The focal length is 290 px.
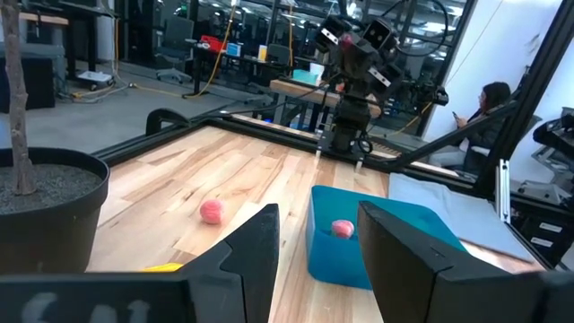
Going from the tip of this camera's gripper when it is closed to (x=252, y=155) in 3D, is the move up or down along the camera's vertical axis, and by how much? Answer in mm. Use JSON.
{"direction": "up", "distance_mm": 39}

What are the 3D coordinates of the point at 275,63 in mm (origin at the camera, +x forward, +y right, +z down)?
(3542, -173, -1234)

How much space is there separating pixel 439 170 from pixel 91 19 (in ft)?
14.460

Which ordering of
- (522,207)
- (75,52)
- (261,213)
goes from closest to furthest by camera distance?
(261,213)
(522,207)
(75,52)

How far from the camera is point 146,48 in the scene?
4.623 m

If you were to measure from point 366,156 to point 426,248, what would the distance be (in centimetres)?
71.8

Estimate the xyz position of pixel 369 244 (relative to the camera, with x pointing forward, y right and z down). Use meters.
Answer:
(0.091, 0.025, 0.025)

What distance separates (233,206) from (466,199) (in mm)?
551

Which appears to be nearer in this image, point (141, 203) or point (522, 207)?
point (141, 203)

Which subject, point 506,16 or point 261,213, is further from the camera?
point 506,16

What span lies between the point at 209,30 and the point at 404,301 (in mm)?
4792

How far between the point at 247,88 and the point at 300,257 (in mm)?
3897

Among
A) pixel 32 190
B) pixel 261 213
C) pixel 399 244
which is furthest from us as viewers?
pixel 32 190

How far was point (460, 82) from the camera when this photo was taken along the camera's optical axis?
3718mm

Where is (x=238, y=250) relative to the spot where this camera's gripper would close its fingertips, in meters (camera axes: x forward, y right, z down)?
(-0.042, -0.022, 0.001)

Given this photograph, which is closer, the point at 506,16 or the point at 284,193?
the point at 284,193

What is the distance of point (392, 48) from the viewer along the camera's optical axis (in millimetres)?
546

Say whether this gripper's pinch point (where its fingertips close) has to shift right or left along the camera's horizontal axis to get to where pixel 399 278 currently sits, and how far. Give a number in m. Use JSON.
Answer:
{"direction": "right", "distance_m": 0.017}

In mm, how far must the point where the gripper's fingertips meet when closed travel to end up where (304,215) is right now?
364

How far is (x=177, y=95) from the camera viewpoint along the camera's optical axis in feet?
13.728

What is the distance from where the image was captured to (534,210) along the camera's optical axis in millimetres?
704

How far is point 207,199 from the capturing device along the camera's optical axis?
0.453 meters

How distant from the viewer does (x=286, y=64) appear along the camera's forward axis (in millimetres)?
3524

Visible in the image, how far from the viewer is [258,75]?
12.064ft

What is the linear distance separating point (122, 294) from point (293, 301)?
0.984 ft

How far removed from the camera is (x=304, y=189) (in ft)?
1.820

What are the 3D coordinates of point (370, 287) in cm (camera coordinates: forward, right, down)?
(34.1, 9.6, 14.5)
